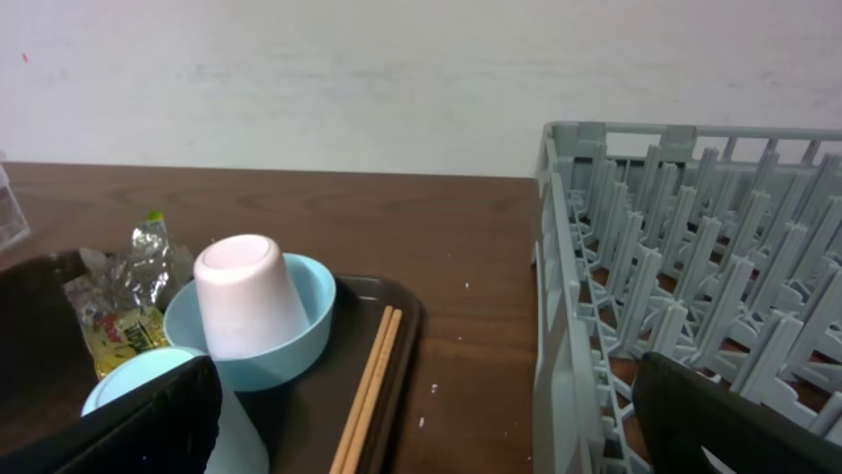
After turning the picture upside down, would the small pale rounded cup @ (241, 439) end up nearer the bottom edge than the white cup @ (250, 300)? no
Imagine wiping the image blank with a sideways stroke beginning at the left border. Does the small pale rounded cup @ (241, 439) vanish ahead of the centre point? yes
